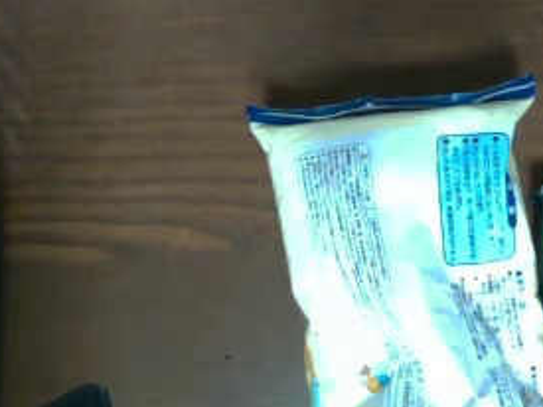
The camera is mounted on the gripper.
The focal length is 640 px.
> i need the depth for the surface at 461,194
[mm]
About 278 millimeters
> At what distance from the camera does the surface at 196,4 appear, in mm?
About 353 millimeters
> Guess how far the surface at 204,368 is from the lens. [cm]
About 33.3 centimeters
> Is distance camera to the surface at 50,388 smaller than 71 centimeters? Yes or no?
Yes
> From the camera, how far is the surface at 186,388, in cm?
About 33.4 centimeters
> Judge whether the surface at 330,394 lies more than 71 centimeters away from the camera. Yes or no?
No
